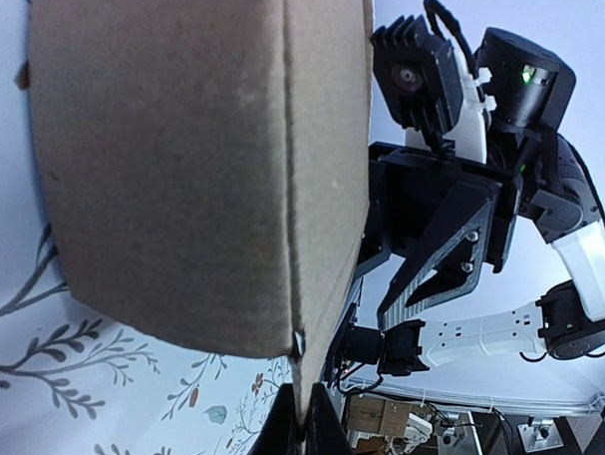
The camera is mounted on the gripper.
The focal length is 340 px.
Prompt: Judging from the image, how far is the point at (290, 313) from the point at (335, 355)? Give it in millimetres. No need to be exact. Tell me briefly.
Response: Around 453 millimetres.

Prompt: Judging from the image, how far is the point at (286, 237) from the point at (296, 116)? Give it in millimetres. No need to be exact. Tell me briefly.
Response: Around 20 millimetres.

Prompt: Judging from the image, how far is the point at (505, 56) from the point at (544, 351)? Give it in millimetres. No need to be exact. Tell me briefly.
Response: Around 375 millimetres.

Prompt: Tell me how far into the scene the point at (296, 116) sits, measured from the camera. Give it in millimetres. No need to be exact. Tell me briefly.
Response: Roughly 52 millimetres.

